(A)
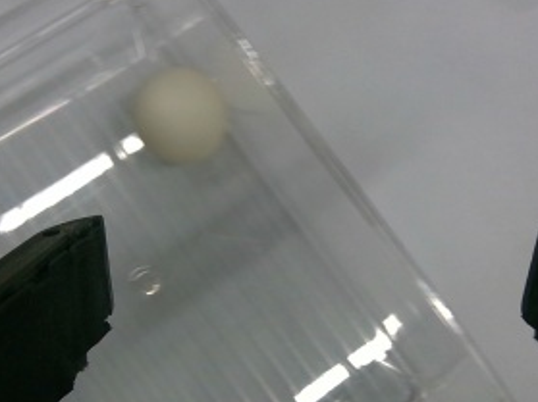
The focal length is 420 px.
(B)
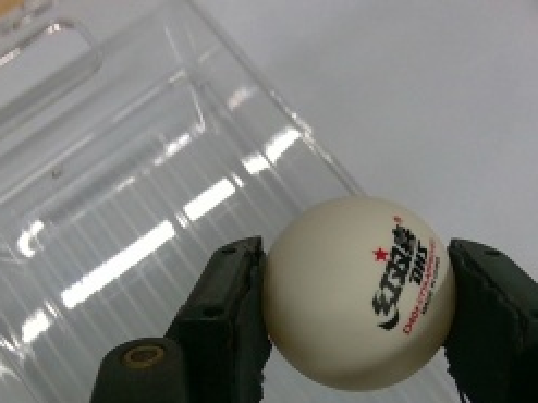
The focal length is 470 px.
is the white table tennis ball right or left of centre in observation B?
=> right
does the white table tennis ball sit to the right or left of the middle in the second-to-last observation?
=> left
